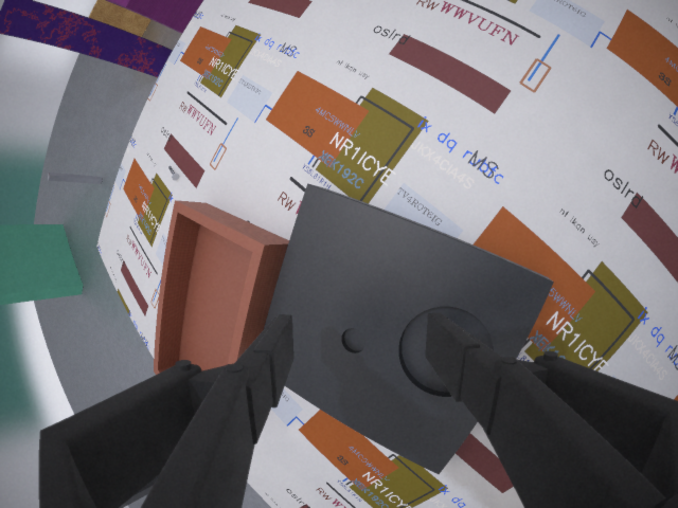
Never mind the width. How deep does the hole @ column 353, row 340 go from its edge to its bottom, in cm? around 0.4 centimetres
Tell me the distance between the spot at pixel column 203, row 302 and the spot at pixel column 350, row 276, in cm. around 13.9 centimetres
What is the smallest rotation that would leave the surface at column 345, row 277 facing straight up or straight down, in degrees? around 0°
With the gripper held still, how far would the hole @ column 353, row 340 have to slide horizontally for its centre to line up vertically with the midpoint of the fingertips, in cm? around 1.9 centimetres
